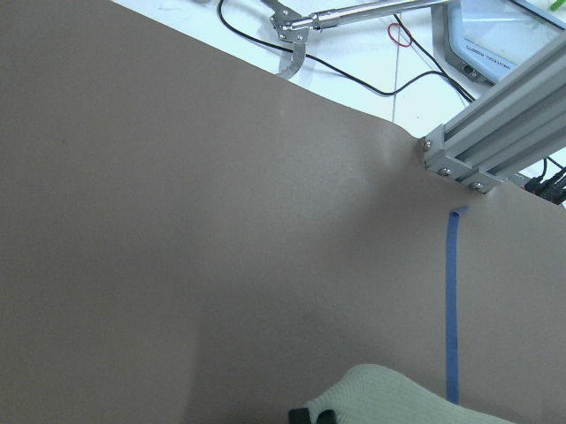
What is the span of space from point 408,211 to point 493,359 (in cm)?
12.2

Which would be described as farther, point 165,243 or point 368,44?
point 368,44

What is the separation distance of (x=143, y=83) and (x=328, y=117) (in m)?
0.14

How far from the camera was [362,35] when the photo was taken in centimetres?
54.8

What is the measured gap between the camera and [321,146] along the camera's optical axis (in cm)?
30.9

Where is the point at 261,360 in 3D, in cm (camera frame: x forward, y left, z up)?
(23.1, 1.2, -8.2)

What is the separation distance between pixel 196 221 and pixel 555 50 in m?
0.24

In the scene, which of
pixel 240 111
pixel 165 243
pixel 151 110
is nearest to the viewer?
pixel 165 243

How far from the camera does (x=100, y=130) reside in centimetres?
24.6

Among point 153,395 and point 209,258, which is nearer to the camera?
point 153,395

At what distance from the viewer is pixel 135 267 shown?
22.5 cm

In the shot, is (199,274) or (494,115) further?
(494,115)

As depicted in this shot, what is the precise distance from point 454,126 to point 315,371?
211 mm

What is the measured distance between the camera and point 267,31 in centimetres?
48.2

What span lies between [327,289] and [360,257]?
3.6cm

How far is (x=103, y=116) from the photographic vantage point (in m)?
0.25

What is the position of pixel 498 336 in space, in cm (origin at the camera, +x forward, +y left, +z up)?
(30.6, -16.0, -9.2)

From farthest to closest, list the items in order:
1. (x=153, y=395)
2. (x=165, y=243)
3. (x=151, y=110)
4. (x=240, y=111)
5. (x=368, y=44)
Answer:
(x=368, y=44), (x=240, y=111), (x=151, y=110), (x=165, y=243), (x=153, y=395)

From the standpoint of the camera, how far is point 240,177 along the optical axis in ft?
0.89

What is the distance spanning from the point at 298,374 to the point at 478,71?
53.3 centimetres

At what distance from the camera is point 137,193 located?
0.24 m

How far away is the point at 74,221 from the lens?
0.727ft

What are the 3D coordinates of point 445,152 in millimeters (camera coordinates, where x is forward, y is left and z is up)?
(319, -126, 48)
